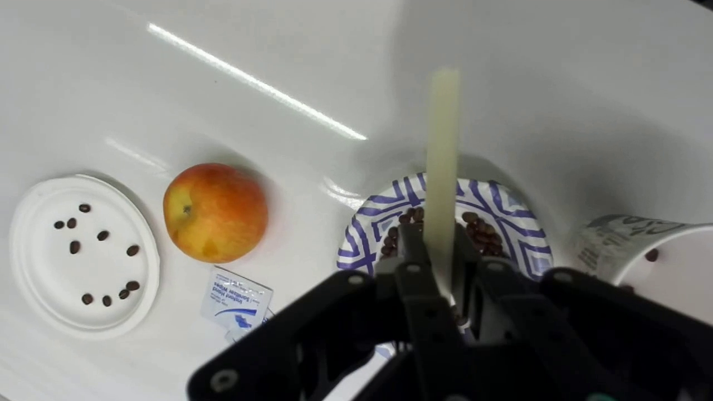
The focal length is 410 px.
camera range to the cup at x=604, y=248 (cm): 23.4
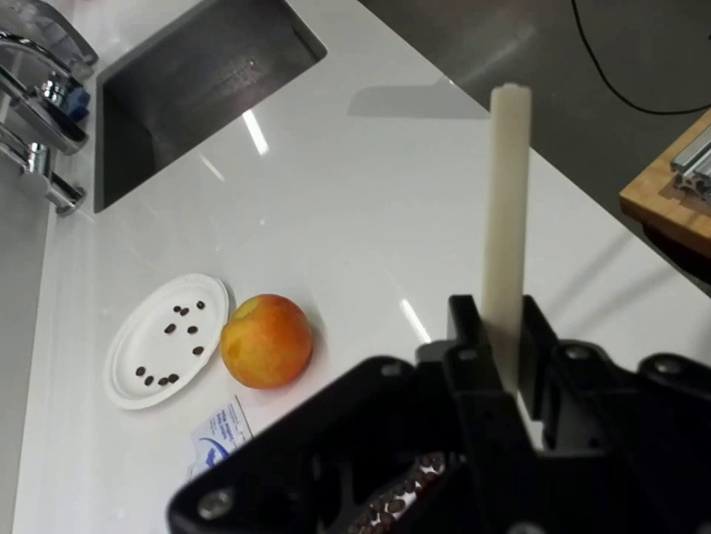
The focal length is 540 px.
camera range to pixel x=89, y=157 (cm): 102.2
